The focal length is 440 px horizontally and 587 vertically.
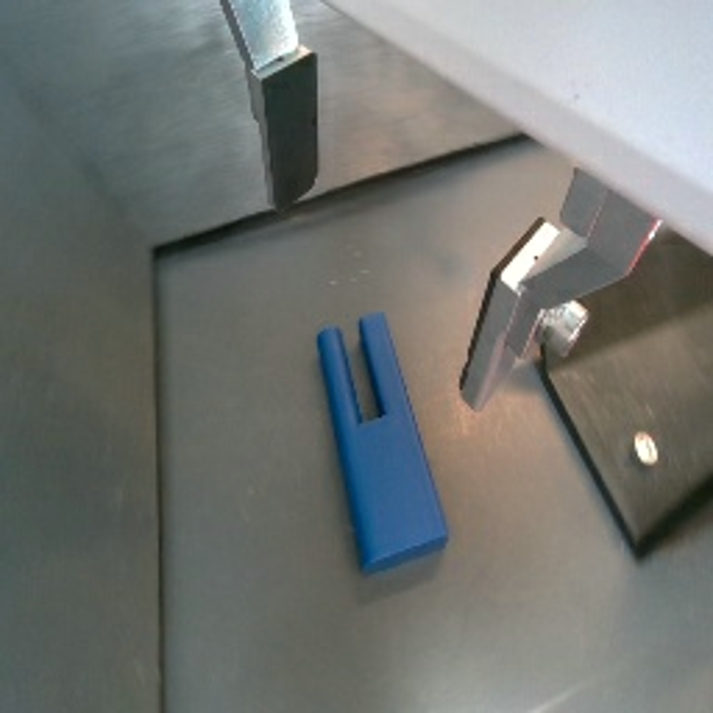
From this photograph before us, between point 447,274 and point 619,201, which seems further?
point 447,274

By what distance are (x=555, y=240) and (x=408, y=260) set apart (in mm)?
185

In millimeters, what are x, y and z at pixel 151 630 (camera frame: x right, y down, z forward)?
(-82, 85, 180)

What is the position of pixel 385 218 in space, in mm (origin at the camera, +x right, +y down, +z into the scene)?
(26, -73, 301)

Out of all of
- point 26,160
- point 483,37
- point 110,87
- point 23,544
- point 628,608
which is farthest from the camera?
point 110,87

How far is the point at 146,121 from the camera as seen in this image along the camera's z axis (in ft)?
0.911

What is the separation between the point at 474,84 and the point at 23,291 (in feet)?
0.722

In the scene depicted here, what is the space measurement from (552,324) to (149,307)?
230 mm

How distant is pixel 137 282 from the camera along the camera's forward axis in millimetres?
264

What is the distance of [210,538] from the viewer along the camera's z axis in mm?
207

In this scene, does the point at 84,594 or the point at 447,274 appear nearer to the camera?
the point at 84,594

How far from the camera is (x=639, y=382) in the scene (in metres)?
0.225

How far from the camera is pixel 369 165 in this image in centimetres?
30.4

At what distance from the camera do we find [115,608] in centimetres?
17.4

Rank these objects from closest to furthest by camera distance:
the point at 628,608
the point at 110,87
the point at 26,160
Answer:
the point at 628,608
the point at 26,160
the point at 110,87

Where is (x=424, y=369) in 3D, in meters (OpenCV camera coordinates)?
(0.043, 0.004, 0.244)

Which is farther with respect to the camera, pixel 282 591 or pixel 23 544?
pixel 282 591

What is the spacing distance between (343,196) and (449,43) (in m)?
0.243

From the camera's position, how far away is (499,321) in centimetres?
10.9

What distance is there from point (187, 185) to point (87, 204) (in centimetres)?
6.0

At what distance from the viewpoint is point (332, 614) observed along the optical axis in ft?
0.623

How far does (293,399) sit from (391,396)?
5.5 cm

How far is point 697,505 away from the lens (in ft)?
0.510
